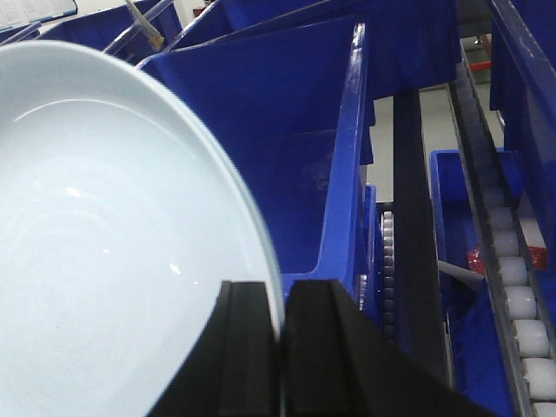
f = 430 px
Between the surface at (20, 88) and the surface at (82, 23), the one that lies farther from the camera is the surface at (82, 23).
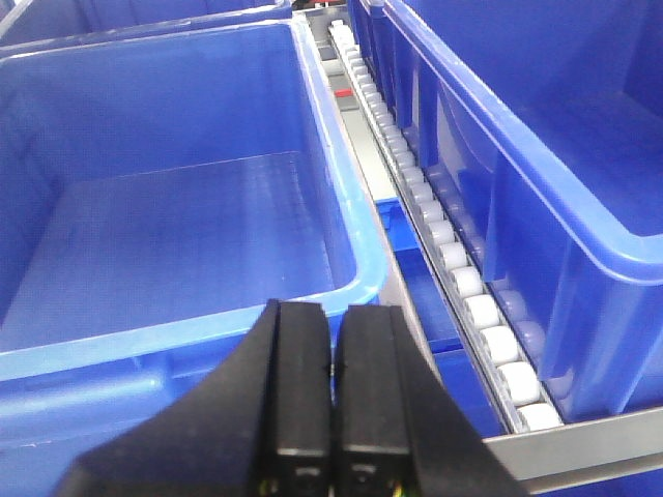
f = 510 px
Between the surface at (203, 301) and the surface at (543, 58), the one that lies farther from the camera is the surface at (543, 58).
